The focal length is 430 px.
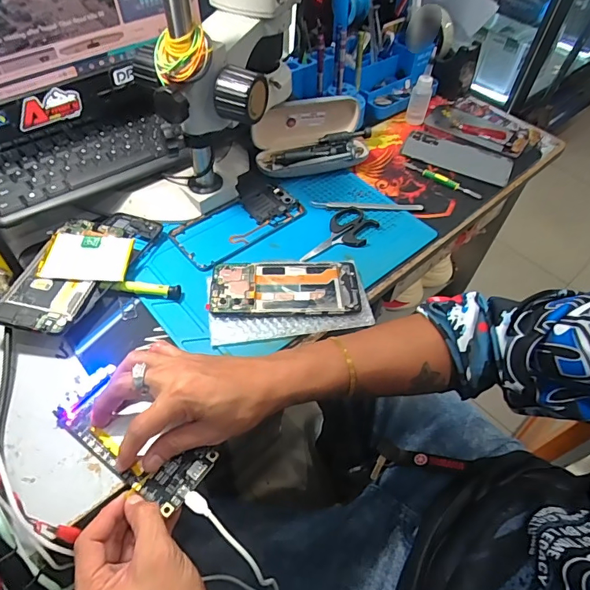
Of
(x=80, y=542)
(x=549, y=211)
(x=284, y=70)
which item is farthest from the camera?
(x=549, y=211)

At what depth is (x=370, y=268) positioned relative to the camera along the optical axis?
507mm

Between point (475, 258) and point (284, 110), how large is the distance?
0.555m

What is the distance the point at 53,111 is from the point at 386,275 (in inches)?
16.61

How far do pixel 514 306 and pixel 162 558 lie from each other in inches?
14.00

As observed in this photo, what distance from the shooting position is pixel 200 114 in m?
0.465

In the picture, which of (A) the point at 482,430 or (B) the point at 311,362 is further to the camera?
(A) the point at 482,430

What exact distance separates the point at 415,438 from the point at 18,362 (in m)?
0.461

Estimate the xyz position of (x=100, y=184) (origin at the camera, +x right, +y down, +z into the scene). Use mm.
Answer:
(-229, -131, 510)

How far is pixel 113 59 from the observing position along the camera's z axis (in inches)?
19.69

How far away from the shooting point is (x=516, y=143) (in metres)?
0.679

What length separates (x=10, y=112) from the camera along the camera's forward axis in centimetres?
46.1

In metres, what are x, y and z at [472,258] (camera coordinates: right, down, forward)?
(0.380, -0.078, 0.929)

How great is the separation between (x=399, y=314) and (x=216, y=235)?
1.511 ft

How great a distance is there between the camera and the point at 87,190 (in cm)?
50.3

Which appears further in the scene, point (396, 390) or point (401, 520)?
point (401, 520)

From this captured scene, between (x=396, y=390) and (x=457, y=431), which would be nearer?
(x=396, y=390)

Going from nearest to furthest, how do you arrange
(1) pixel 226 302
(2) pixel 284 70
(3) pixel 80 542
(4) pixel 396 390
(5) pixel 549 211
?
(3) pixel 80 542 < (4) pixel 396 390 < (1) pixel 226 302 < (2) pixel 284 70 < (5) pixel 549 211

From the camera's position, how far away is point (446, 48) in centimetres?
76.6

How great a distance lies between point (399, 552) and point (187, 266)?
38.8 centimetres

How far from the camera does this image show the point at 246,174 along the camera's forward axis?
58.5cm

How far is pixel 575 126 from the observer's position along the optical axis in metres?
2.058

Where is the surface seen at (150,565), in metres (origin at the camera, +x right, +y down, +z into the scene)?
(-0.103, 0.191, 0.306)
